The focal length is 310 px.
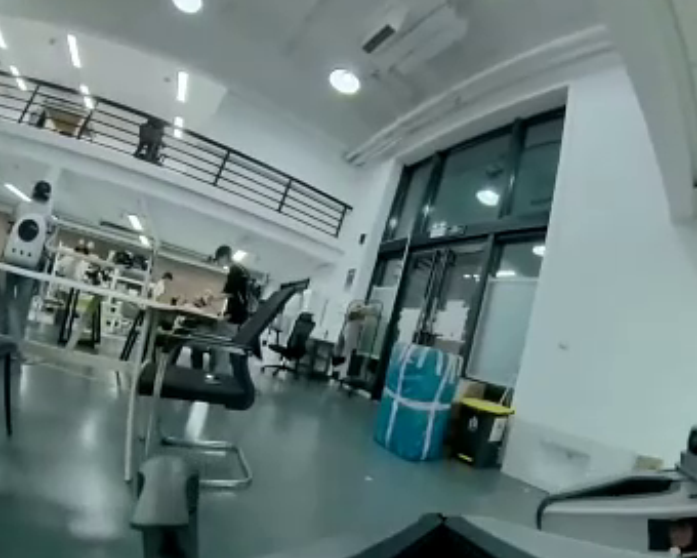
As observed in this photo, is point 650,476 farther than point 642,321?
No

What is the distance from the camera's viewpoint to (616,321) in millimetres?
1850

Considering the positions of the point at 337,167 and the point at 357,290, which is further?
the point at 337,167

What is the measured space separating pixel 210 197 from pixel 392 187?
328.9 cm

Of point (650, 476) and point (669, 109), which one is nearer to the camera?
point (650, 476)

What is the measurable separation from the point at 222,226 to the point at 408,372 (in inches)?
205.24

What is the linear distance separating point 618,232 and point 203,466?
3420mm

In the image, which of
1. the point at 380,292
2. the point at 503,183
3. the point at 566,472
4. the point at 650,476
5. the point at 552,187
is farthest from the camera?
the point at 380,292

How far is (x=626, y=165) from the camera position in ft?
7.224

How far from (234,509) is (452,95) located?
18.257ft

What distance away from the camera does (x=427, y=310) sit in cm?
432.0

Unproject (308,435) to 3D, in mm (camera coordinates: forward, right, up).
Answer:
(2334, -372, -1216)

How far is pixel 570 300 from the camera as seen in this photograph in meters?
2.259

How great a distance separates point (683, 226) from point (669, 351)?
3.446ft

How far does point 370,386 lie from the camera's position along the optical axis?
4.874m

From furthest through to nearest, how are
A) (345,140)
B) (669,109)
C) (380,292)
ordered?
(345,140) > (380,292) > (669,109)

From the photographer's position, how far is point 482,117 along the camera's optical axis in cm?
443.6

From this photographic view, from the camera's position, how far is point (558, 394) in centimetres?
203.1

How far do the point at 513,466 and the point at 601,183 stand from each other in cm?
279.2

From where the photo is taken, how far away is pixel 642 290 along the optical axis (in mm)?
1740

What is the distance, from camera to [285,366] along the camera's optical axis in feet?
19.324

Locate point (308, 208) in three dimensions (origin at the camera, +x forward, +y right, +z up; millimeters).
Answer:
(6702, -821, 1432)

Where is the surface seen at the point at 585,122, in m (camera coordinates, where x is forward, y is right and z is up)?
(2.777, 2.398, 1.923)
